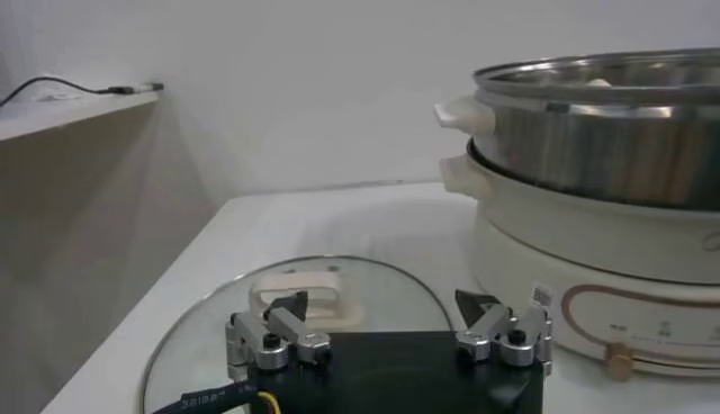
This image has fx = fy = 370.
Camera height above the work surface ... 10.2 inches
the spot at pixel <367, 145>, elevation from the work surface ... 3.1 inches
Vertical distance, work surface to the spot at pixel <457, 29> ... 10.2 inches
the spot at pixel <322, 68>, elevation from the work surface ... 8.6 inches
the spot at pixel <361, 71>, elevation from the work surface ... 8.2 inches
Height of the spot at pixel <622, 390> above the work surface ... 0.0 inches
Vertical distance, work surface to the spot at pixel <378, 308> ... 0.0 inches
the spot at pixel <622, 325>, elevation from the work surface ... 2.1 inches
